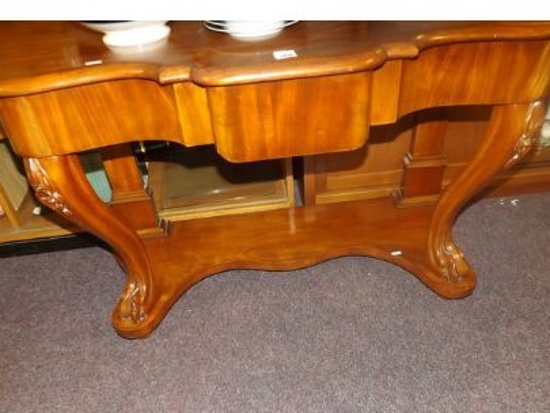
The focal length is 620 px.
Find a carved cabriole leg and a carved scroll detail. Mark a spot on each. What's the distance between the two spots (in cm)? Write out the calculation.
Carved cabriole leg: pixel (470, 182), depth ≈ 163.3 cm
Carved scroll detail: pixel (528, 132), depth ≈ 149.1 cm
Gap in the image plane ≈ 14.0 cm
Depth gap = 163.3 - 149.1 = 14.2 cm
Straight-line distance = √(gap in the image plane² + depth gap²) = √(14.0² + 14.2²) = 19.9 cm
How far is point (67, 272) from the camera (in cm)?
207.6
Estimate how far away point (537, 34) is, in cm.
128.4
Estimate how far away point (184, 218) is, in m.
2.115
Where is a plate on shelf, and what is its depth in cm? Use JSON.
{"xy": [249, 27], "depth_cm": 131.7}
